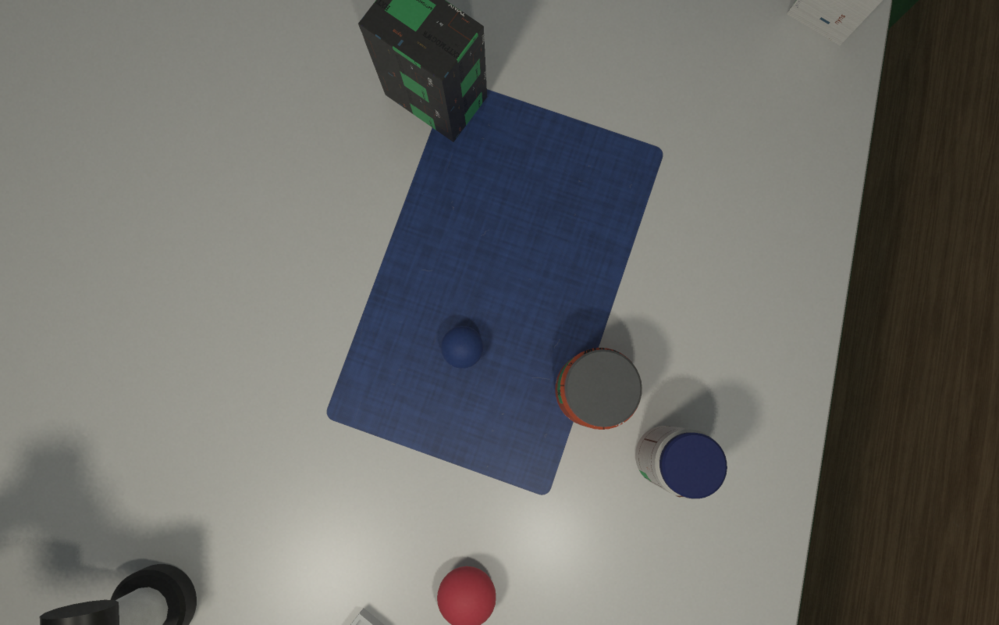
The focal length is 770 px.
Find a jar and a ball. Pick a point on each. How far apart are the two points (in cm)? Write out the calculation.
Jar: at (599, 388), depth ≈ 70.0 cm
Ball: at (466, 596), depth ≈ 71.9 cm
Offset across the image ≈ 22.9 cm
Depth offset = 71.9 - 70.0 = 1.9 cm
Distance = √(offset across the image² + depth offset²) = √(22.9² + 1.9²) = 23.0 cm
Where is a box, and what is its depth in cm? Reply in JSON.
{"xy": [428, 60], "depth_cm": 67.0}
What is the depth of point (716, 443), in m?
0.663
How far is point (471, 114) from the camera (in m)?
0.817
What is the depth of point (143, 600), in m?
0.707
